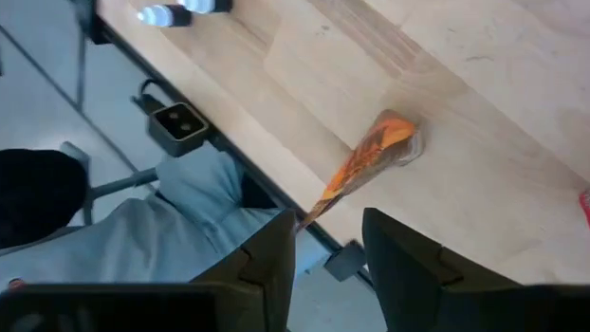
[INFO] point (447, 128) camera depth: 8 in.
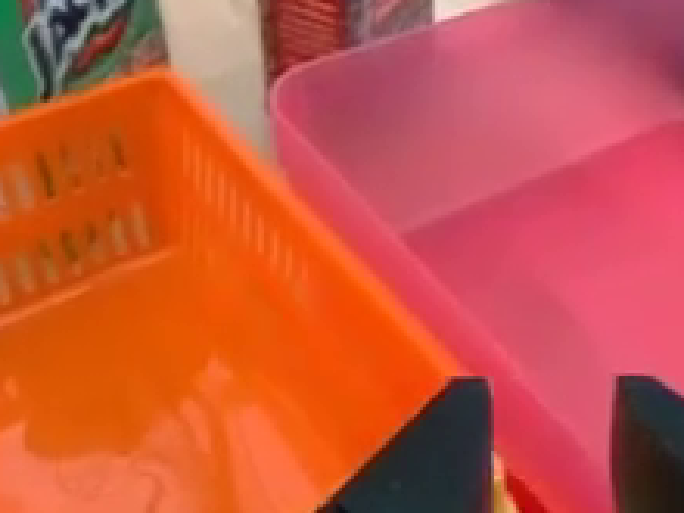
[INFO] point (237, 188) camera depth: 10 in.
